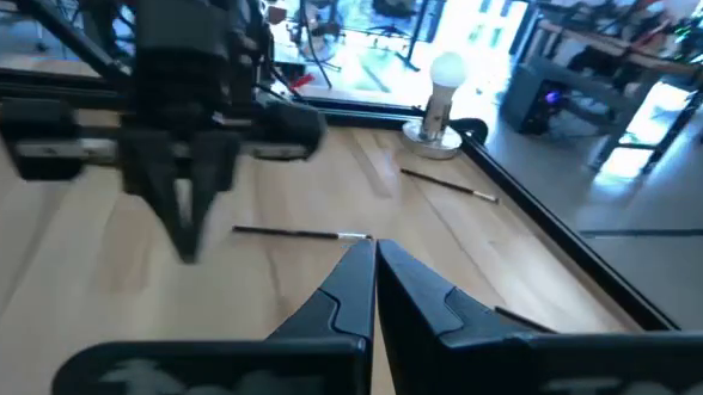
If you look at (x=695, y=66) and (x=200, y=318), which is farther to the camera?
(x=695, y=66)

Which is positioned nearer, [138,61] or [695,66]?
[138,61]

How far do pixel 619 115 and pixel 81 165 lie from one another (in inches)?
136.51

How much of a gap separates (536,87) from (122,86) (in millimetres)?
3253

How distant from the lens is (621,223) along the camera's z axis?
7.737 ft

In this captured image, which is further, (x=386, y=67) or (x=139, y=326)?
(x=386, y=67)

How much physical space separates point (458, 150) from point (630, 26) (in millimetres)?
3300

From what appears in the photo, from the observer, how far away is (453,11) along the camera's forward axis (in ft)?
13.368

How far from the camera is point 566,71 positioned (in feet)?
10.279

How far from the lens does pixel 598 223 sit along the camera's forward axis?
90.46 inches

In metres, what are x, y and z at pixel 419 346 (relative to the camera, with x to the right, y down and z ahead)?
(0.012, 0.027, 0.070)

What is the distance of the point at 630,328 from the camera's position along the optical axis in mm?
380

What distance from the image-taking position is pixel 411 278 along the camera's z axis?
81 millimetres

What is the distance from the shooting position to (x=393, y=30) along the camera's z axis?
13.533 feet

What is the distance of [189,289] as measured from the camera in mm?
312

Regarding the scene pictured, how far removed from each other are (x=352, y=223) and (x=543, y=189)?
242.9 cm

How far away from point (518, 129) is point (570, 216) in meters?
1.210

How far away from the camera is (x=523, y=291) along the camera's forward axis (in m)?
0.394

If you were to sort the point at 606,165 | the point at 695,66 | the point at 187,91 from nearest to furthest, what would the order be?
the point at 187,91 → the point at 695,66 → the point at 606,165

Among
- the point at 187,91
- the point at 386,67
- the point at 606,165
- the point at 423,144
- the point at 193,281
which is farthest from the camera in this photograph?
the point at 386,67

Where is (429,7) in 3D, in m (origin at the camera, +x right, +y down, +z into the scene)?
(0.815, -1.982, 4.035)

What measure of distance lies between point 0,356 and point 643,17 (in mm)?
3857

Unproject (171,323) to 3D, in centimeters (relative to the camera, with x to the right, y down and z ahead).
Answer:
(-13.2, 9.3, 28.2)
